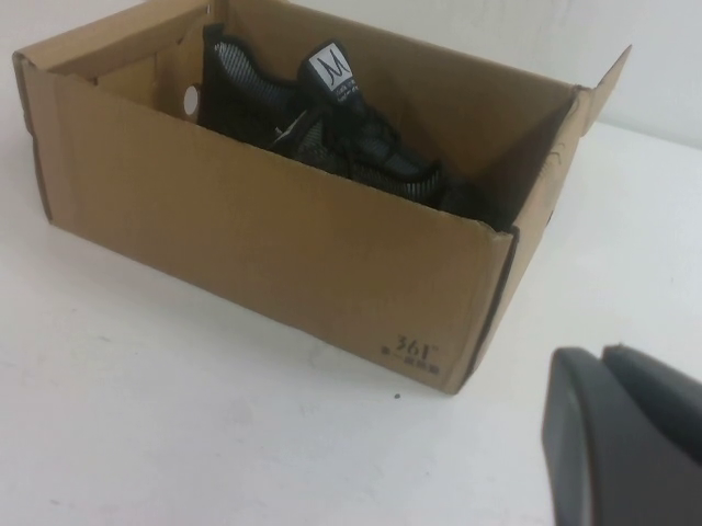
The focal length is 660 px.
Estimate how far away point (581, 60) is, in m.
0.703
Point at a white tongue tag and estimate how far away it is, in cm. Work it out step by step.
Pixel: (330, 63)
Edge pixels: (321, 51), (351, 94)
Size in the image = sqrt((351 - 321)**2 + (94 - 51)**2) = 52 px
True size ~ 3.6 cm
Depth = focal length * true size / size in the image = 660 * 3.6 / 52 = 45.7 cm
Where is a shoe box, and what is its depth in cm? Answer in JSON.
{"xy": [403, 284], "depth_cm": 35.4}
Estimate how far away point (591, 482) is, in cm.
7.9
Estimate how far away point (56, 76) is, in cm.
39.5
